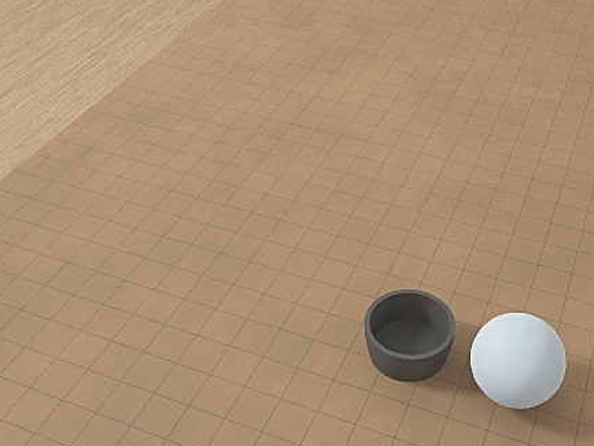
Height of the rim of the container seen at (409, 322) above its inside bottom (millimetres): 18
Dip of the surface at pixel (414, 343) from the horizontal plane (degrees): 0
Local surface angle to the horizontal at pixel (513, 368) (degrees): 50
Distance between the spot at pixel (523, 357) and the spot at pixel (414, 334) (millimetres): 71
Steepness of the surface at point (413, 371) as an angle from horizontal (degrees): 83
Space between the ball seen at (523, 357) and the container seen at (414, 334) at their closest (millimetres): 10
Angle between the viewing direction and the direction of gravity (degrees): 49
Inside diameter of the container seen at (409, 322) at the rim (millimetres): 39
